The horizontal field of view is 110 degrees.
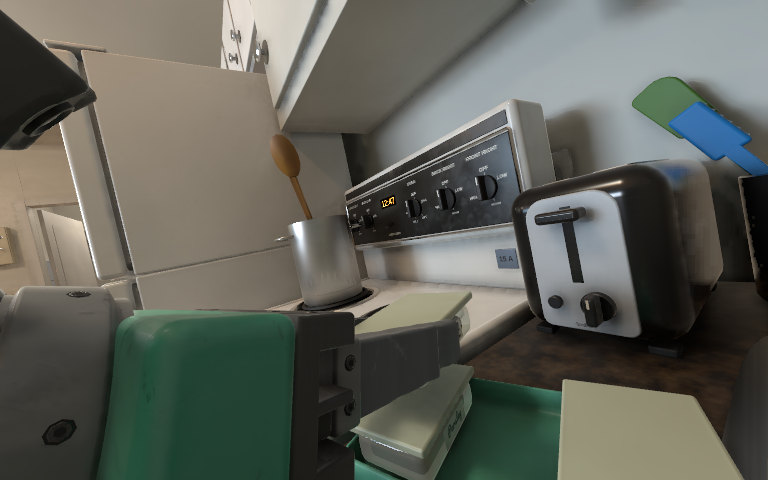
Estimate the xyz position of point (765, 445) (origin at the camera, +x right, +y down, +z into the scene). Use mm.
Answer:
(213, 115, 150)

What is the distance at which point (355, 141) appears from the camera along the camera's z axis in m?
1.10

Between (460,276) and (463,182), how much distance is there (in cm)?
20.5

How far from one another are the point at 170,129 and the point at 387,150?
61.4cm

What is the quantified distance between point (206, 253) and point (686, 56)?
99.0 cm

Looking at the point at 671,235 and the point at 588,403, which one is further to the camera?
the point at 671,235

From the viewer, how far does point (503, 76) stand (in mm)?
563

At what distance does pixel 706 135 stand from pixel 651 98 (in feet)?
0.30

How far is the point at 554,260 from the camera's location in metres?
0.29

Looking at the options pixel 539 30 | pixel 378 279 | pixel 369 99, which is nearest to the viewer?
pixel 539 30

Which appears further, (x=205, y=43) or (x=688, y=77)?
(x=205, y=43)

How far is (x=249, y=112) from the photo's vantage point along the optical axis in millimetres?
806

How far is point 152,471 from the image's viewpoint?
0.139 feet

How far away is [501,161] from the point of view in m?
0.43

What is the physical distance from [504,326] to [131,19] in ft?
8.80

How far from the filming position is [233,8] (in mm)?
1041

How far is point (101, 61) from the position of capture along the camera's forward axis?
2.099 feet

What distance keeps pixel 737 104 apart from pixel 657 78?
94mm

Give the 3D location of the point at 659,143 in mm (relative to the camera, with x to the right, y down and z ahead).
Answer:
(406, -142, 397)

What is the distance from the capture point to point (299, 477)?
60 millimetres

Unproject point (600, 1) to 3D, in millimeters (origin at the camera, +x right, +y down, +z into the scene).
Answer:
(337, -372, 420)

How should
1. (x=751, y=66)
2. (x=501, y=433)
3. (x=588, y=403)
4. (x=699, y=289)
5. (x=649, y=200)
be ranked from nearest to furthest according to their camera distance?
(x=588, y=403), (x=501, y=433), (x=649, y=200), (x=699, y=289), (x=751, y=66)

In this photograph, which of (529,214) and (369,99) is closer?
(529,214)
